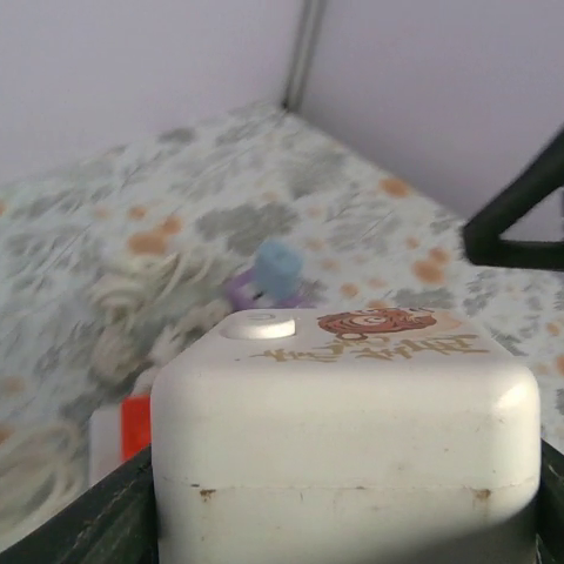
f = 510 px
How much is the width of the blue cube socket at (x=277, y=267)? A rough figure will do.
Roughly 4 cm
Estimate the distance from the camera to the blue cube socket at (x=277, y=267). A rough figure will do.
Roughly 46 cm
